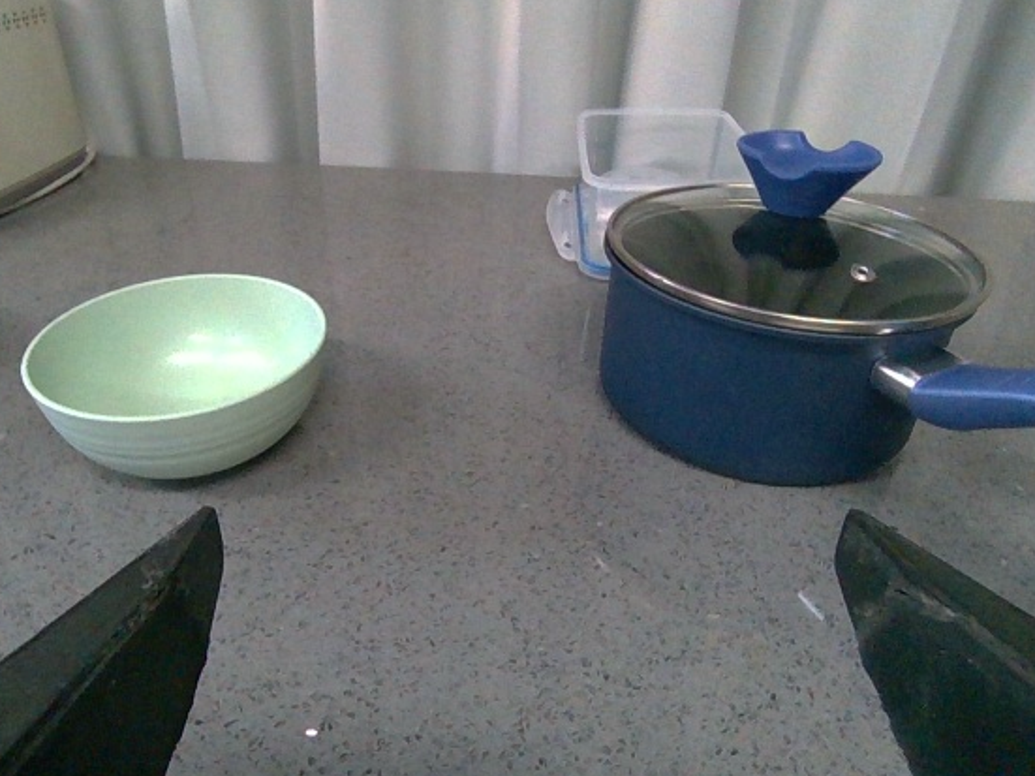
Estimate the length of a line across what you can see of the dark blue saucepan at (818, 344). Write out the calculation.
Actual size ≈ 16.8 cm
Edges: (762, 135), (854, 477)
Size in the image = √((854 - 762)² + (477 - 135)²) = 354 px
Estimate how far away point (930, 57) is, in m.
0.657
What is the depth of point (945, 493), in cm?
34.7
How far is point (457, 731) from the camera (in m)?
0.243
